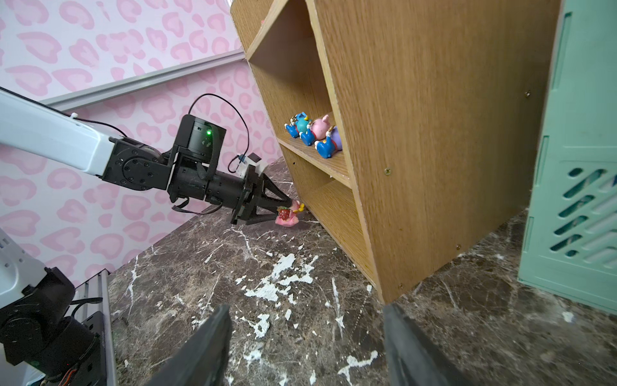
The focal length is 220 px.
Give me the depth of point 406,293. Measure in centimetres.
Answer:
Around 27.9 centimetres.
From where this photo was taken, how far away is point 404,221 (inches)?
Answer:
Around 9.2 inches.
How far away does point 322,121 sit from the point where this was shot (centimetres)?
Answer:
Around 32.5 centimetres.
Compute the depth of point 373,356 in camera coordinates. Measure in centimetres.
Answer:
Around 23.6 centimetres.
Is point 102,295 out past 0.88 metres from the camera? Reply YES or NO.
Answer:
NO.
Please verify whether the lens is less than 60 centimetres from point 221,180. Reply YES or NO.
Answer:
YES.
